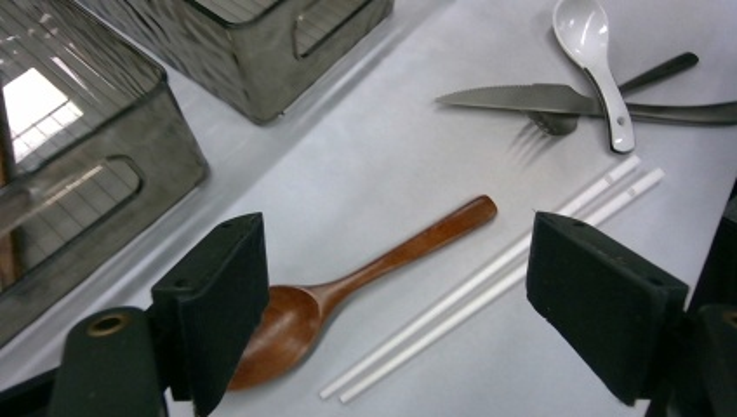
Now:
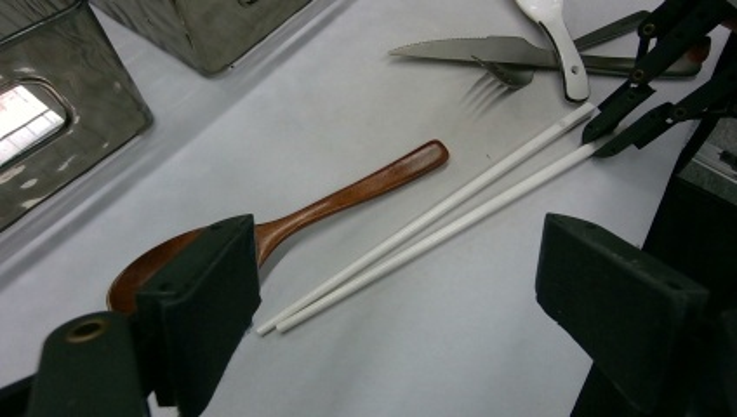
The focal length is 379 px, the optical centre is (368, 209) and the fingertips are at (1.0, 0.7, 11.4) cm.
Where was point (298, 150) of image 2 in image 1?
[350, 203]
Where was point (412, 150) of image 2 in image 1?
[462, 205]
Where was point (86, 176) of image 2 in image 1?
[150, 228]
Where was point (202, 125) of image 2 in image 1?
[256, 176]
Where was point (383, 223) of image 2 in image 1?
[435, 281]
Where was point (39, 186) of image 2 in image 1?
[110, 243]
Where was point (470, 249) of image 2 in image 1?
[516, 307]
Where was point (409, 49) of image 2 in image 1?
[455, 97]
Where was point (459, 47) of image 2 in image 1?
[504, 95]
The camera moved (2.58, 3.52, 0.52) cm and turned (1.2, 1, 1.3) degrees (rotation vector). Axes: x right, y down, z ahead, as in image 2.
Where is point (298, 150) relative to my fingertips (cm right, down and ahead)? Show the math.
Match in image 1: (350, 203)
Lens distortion: small
Without the rotation = (350, 203) rotated by (-1.2, -1, -1.3) degrees = (343, 211)
Parallax in y = 211 - 150 = 61 px
Pixels from centre = 211 - 209 = 2 px
Depth = (focal length * move down - pixels from centre * move ahead) / parallax = (379 * 3.52 - 2 * 0.52) / 61 = (1334.08 - 1.04) / 61 = 1333.04 / 61 = 21.9 cm
Right of the camera = (x - centre x) * depth / focal length = (298 - 368) * 21.9 / 379 = -4.0 cm
Down from the camera = (y - centre y) * depth / focal length = (150 - 209) * 21.9 / 379 = -3.4 cm
Offset = (right, down, depth) - fingertips = (-4.0, -3.4, 21.9) - (1.0, 0.7, 11.4) = (-5.0, -4.1, 10.5) cm
Between the fingers? no
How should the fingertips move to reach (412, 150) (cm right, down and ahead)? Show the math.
Match in image 1: (462, 205)
Lens distortion: small
Without the rotation = (462, 205) rotated by (-1.2, -1, -1.3) degrees = (455, 211)
Parallax in y = 211 - 150 = 61 px
Pixels from centre = 211 - 209 = 2 px
Depth = (focal length * move down - pixels from centre * move ahead) / parallax = (379 * 3.52 - 2 * 0.52) / 61 = (1334.08 - 1.04) / 61 = 1333.04 / 61 = 21.9 cm
Right of the camera = (x - centre x) * depth / focal length = (412 - 368) * 21.9 / 379 = 2.5 cm
Down from the camera = (y - centre y) * depth / focal length = (150 - 209) * 21.9 / 379 = -3.4 cm
Offset = (right, down, depth) - fingertips = (2.5, -3.4, 21.9) - (1.0, 0.7, 11.4) = (1.5, -4.1, 10.5) cm
Between the fingers? no
